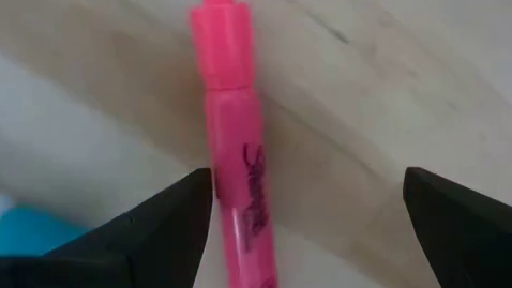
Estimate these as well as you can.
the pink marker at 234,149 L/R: Left
